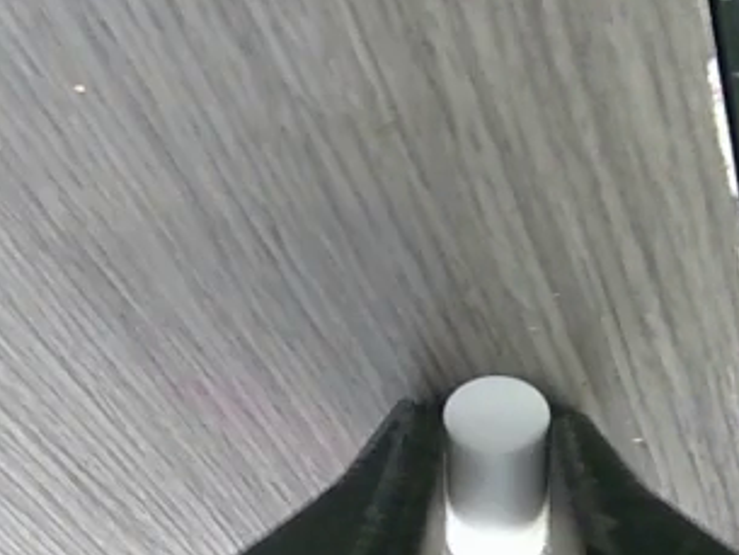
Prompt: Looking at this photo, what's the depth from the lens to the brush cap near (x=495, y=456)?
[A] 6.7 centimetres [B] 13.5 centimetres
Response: [B] 13.5 centimetres

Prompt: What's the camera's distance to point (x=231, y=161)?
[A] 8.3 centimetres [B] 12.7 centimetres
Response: [B] 12.7 centimetres

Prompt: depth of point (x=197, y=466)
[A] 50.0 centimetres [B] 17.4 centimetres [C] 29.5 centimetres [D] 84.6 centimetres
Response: [B] 17.4 centimetres

